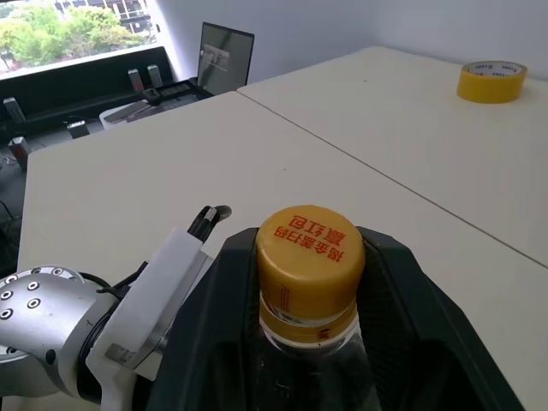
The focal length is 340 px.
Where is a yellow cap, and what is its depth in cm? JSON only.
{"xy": [311, 253], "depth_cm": 7.9}
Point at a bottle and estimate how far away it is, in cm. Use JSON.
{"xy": [312, 367], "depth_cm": 9.6}
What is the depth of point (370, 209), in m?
0.338
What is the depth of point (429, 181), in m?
0.363
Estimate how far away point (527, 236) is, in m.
0.287
